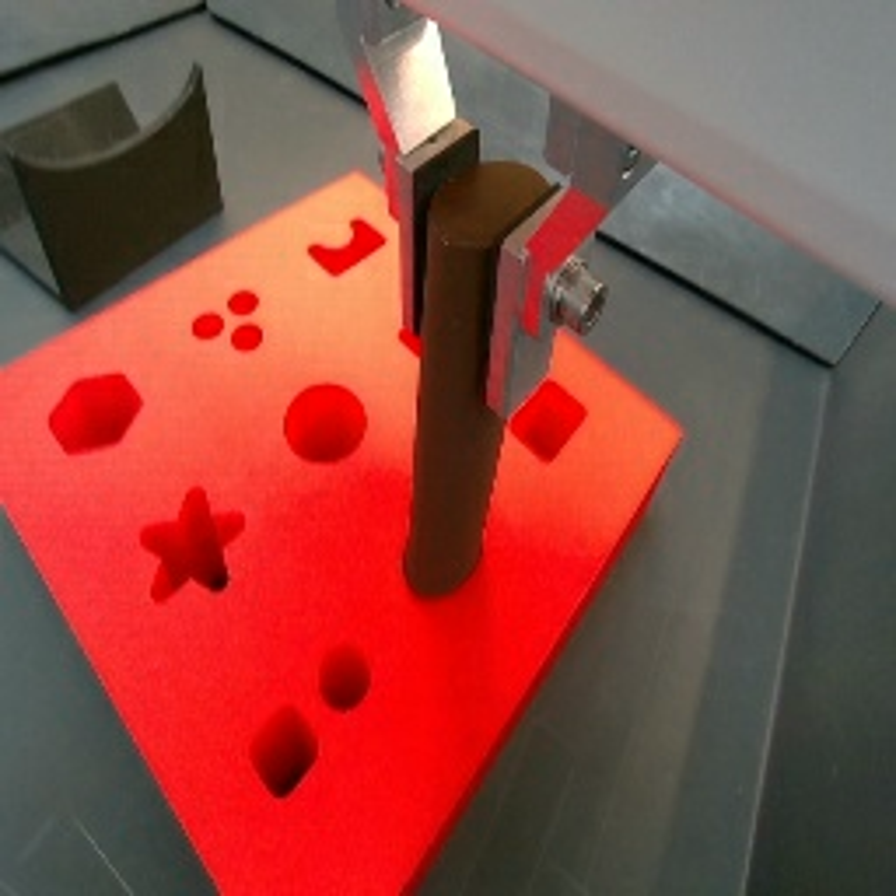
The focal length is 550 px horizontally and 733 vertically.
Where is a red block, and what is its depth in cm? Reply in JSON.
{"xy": [313, 722], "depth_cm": 17.7}
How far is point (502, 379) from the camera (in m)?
0.134
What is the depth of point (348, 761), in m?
0.172
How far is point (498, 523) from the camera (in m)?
0.223
